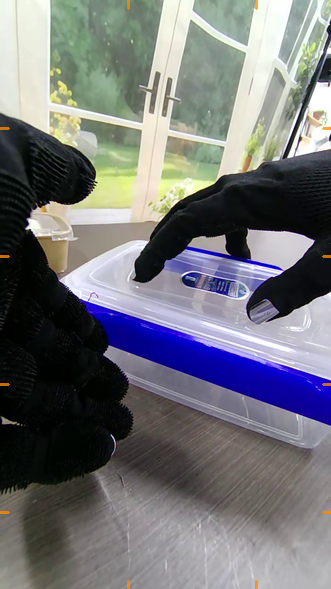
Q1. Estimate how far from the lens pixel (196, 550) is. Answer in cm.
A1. 10.7 centimetres.

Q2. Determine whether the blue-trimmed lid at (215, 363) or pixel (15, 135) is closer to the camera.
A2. Pixel (15, 135).

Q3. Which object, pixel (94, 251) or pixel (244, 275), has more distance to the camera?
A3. Pixel (94, 251).

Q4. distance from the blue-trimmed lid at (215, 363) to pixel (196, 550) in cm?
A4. 7.9 centimetres.

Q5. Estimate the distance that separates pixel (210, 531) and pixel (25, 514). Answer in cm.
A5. 8.4 centimetres.

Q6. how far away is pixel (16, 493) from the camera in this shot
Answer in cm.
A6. 11.8 centimetres.

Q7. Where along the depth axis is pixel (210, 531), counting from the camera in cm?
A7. 11.3 centimetres.

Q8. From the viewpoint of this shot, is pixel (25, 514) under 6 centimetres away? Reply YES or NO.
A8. NO.

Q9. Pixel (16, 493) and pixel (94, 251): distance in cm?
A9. 32.9 centimetres.

